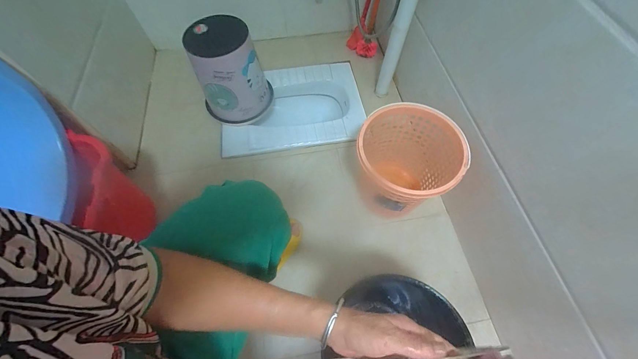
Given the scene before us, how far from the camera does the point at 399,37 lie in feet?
2.91

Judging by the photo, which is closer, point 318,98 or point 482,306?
point 482,306

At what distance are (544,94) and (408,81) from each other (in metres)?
0.58

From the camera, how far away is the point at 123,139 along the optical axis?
100.6 centimetres

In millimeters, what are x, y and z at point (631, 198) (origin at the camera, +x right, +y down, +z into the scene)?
(441, 27, 382)

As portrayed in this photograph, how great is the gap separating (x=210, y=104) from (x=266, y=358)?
83.0 centimetres

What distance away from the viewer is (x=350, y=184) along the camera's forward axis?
0.95 m

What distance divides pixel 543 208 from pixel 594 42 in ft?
0.96

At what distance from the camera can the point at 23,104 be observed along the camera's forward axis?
0.60 m

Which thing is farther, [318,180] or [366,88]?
[366,88]

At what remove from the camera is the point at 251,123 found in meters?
1.05

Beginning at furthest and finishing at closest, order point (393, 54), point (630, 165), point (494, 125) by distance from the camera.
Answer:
point (393, 54)
point (494, 125)
point (630, 165)

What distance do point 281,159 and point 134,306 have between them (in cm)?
75.5

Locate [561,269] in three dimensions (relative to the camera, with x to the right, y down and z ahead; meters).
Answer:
(0.454, 0.168, 0.506)

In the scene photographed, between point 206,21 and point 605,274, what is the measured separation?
115.1 cm

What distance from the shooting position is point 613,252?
412 millimetres

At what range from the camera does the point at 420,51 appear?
925 mm

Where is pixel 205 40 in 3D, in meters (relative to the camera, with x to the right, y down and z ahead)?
(-0.373, -0.457, 0.888)

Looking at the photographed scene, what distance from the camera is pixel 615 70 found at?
369mm

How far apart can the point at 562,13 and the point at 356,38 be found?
86.5 cm

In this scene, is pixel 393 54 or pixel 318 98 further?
pixel 318 98

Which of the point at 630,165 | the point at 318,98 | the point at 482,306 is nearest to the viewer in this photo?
the point at 630,165

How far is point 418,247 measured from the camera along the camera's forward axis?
0.80 metres
